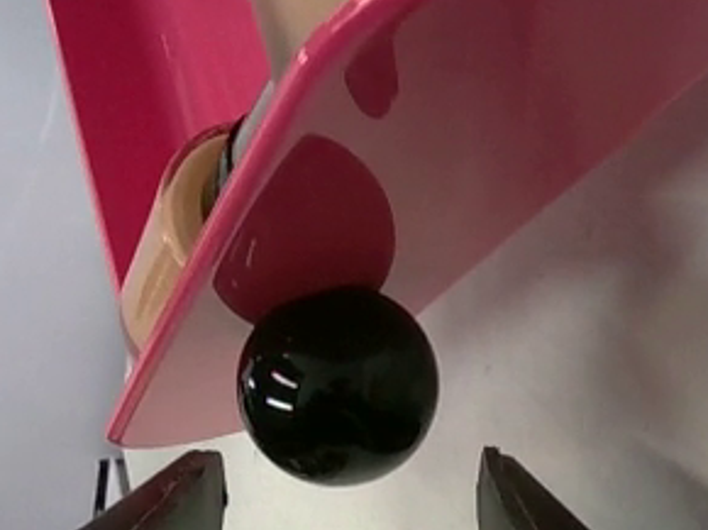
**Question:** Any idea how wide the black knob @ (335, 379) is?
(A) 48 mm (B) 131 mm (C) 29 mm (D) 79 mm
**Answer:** (C) 29 mm

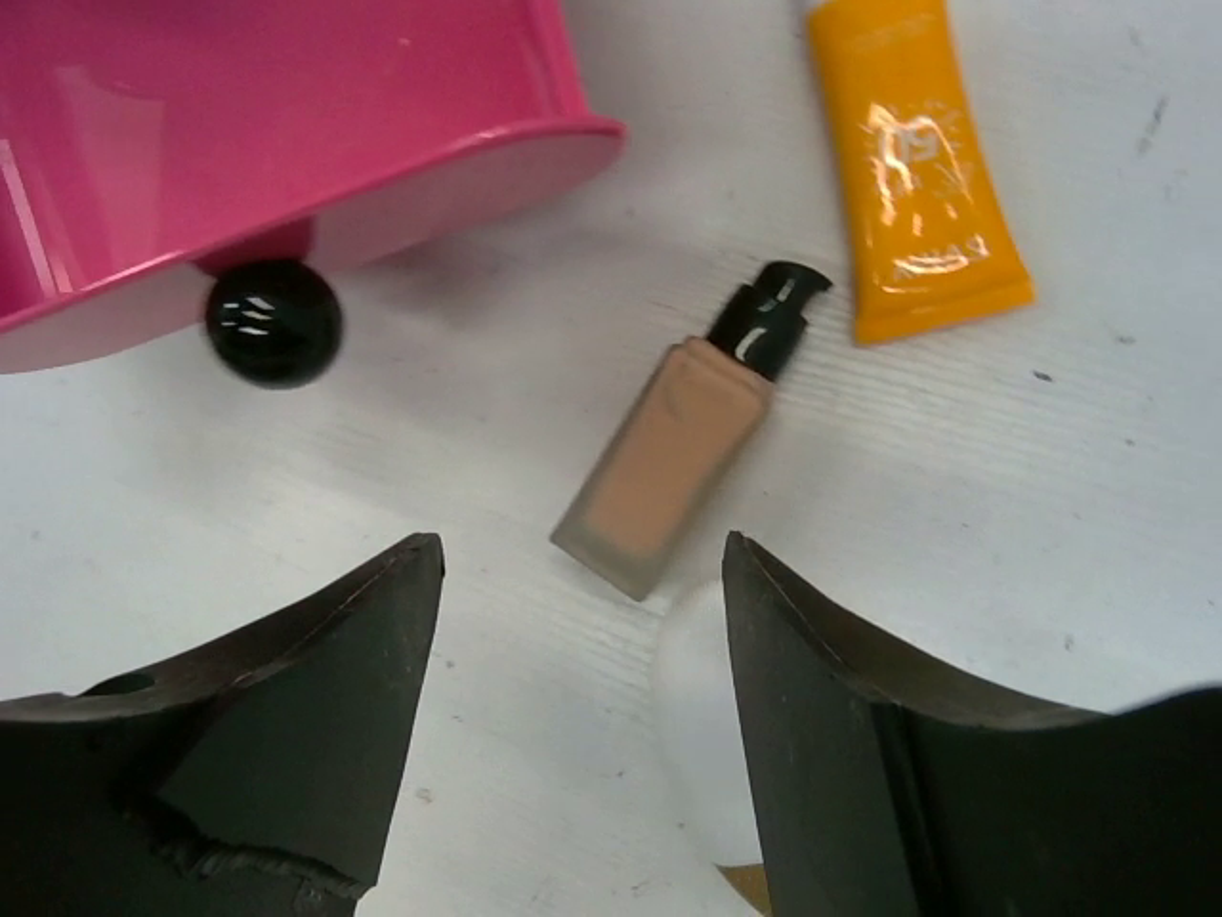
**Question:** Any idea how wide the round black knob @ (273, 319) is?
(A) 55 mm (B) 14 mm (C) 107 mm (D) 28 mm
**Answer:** (D) 28 mm

